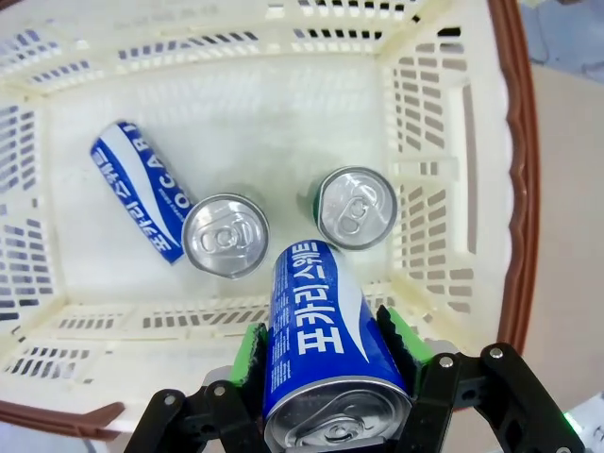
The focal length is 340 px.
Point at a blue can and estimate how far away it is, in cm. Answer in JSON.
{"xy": [325, 362], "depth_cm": 10.1}
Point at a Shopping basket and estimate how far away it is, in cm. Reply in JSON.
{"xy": [453, 178], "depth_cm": 20.9}
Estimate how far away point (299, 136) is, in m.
0.319
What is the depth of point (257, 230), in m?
0.199
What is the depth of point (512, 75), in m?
0.131
